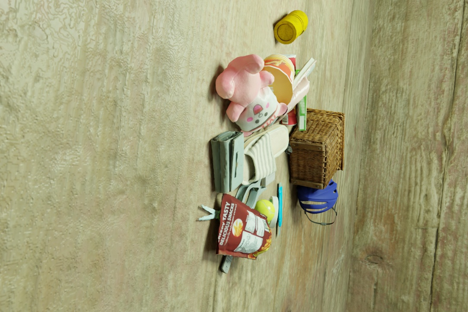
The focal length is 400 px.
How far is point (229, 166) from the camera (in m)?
0.879
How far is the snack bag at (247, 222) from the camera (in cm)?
96.5
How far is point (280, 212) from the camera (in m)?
1.301
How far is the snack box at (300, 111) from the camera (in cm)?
128.5
